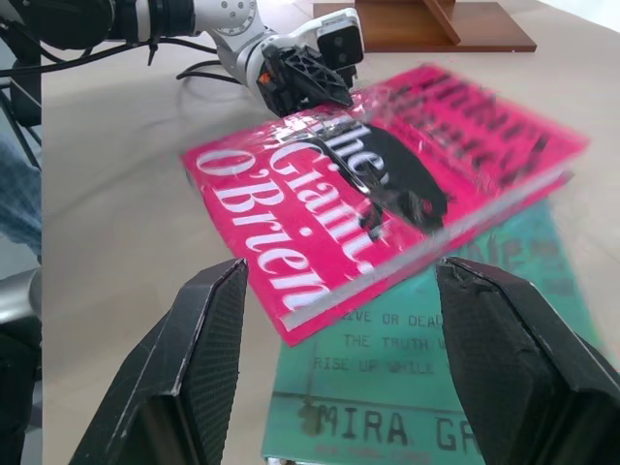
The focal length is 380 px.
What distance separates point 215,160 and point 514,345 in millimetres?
242

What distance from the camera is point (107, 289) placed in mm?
265

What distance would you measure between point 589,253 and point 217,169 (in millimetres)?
272

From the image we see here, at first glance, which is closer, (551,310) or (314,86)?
(551,310)

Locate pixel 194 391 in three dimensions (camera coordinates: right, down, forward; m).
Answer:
(-0.019, 0.026, 0.062)

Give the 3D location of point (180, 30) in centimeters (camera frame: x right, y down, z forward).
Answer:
(-11.6, -18.4, 34.8)

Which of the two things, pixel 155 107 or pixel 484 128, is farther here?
pixel 155 107

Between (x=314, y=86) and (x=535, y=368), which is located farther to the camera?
(x=314, y=86)

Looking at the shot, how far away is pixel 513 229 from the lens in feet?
0.88

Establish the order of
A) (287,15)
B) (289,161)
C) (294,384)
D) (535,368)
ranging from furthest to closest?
(287,15), (289,161), (294,384), (535,368)

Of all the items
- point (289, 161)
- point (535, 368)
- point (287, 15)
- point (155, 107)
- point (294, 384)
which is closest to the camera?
point (535, 368)

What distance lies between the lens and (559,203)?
1.013 ft

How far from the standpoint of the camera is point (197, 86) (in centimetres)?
45.1

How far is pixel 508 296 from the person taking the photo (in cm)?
7.3

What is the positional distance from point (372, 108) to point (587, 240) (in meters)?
0.19

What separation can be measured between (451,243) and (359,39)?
0.24m

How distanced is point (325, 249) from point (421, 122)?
0.15m

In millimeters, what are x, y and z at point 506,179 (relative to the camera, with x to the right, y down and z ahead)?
(131, -35, 253)

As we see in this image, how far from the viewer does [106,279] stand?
271mm

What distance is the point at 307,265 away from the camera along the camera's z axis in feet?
0.69

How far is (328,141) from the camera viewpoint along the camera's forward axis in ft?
0.93

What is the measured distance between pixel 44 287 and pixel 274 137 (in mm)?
197

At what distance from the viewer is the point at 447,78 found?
33.4 centimetres
